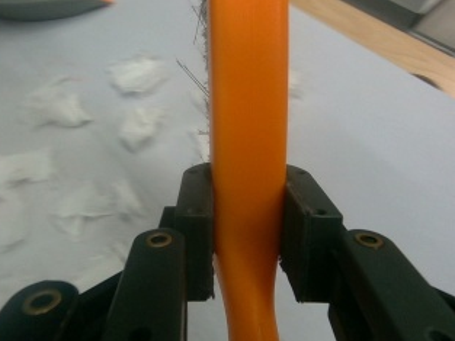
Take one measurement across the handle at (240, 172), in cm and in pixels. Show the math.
Actual span ~ 2.1 cm
Edge pixels: (212, 172), (285, 172)
Span in the image = 285 - 212 = 73 px
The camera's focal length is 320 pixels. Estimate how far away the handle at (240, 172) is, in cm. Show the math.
Depth = focal length * actual span / span in the image = 320 * 2.1 / 73 = 9.2 cm
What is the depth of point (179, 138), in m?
0.28
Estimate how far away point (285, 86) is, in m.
0.09
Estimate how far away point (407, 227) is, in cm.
24.3
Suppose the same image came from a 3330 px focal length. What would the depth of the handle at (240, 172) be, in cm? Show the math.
Depth = focal length * actual span / span in the image = 3330 * 2.1 / 73 = 95.8 cm
